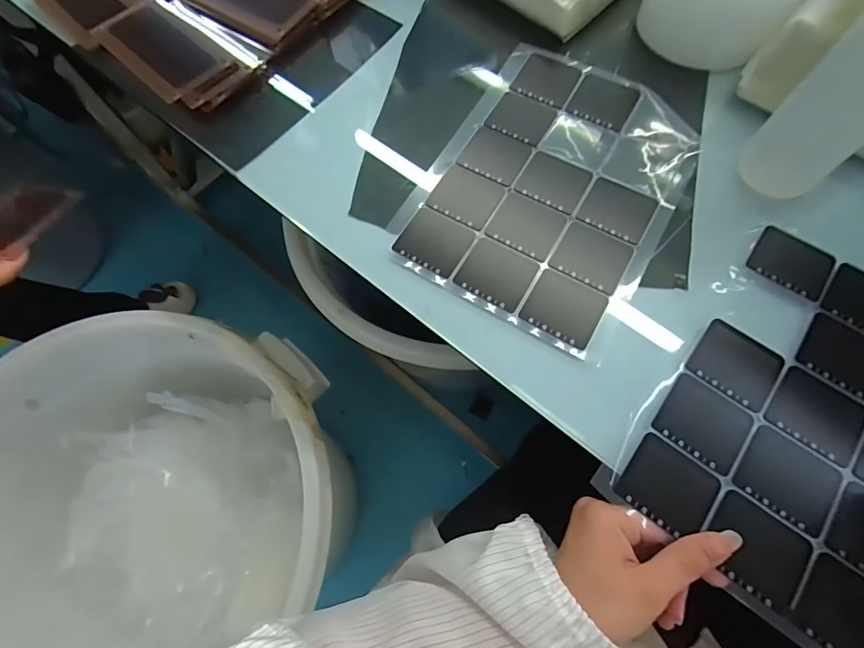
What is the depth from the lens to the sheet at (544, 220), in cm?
36.2
